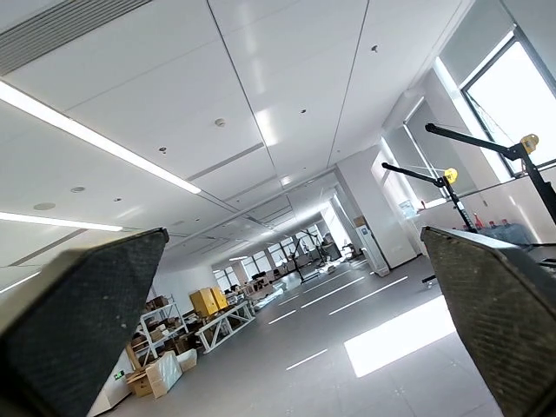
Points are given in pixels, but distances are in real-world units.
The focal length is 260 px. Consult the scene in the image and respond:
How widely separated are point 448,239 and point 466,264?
0.41 inches

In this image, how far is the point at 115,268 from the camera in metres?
0.071

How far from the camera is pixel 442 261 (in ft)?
0.283

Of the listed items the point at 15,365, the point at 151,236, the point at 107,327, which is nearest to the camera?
the point at 15,365

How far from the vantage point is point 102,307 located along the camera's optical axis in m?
0.066

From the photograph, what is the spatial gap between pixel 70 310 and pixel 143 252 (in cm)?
2.9

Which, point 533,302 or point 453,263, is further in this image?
point 453,263

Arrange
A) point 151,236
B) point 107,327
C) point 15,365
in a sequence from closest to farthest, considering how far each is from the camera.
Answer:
1. point 15,365
2. point 107,327
3. point 151,236

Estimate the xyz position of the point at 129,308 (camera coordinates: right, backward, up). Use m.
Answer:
(-0.046, -0.077, -0.026)

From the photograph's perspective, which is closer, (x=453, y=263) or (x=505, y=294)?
(x=505, y=294)

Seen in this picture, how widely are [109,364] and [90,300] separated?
0.019m

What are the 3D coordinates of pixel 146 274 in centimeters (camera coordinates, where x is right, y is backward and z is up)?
(-4.6, -8.6, -1.8)

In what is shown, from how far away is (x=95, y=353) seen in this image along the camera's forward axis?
2.46 inches

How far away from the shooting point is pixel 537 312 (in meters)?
0.052

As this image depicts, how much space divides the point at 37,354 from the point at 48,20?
1650 mm

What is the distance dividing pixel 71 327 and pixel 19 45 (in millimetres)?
1731

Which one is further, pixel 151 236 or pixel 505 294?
pixel 151 236

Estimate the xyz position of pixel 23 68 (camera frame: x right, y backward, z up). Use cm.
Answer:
(-124.2, -120.5, 71.3)

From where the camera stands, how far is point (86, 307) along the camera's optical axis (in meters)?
0.060

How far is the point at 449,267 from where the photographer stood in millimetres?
82

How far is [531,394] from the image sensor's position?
0.173 feet

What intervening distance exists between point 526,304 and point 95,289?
0.096 m

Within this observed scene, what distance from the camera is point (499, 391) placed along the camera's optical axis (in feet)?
0.204
